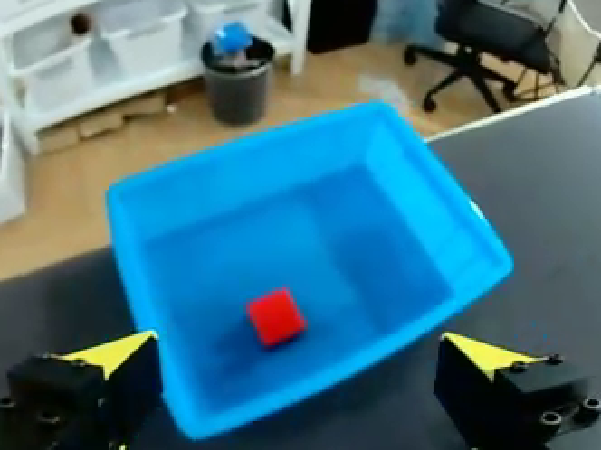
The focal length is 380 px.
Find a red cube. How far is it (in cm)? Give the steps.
Position in the image: (276, 317)
Edge pixels: (264, 296), (287, 341)
Size in the image = √((287 - 264)² + (341 - 296)²) = 51 px
True size ≈ 3.3 cm
Depth = focal length × true size / size in the image = 380 × 3.3 / 51 = 24.6 cm
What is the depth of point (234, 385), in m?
0.235
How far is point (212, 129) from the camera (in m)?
1.377
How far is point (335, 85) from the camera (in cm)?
153.5
